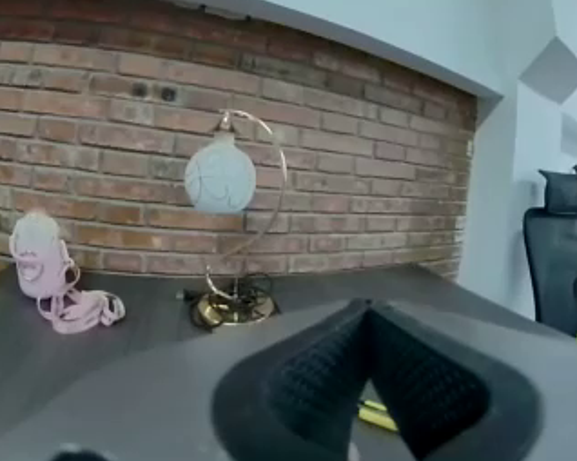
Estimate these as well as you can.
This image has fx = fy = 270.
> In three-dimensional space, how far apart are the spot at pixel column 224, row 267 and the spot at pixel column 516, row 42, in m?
Approx. 1.235 metres
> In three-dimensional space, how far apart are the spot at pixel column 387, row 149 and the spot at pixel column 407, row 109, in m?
Approx. 0.160 metres
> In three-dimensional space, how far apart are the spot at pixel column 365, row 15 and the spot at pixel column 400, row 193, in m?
Approx. 0.556 metres
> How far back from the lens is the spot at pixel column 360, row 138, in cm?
Approx. 75.7 centimetres
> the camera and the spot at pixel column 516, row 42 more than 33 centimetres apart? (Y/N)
Y
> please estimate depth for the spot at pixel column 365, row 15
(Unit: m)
Approx. 0.529 metres
